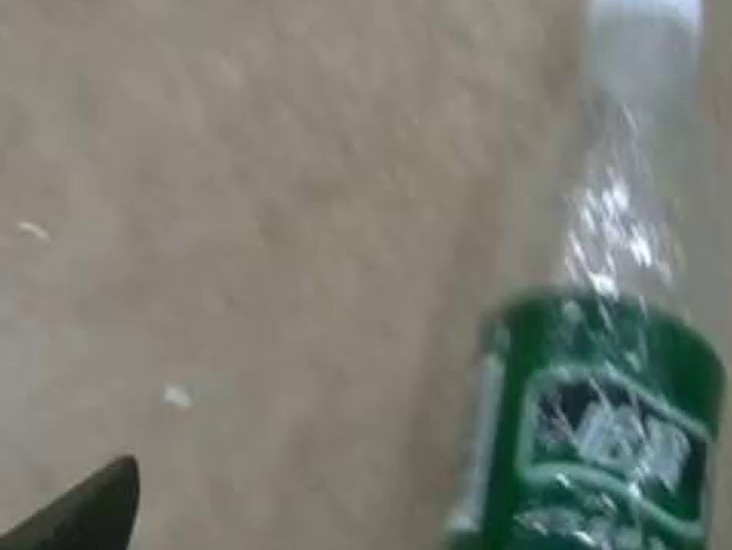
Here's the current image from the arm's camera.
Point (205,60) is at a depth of 246mm.
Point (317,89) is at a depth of 243mm.
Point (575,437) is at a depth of 155mm.
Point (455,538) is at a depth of 167mm.
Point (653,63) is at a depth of 218mm.
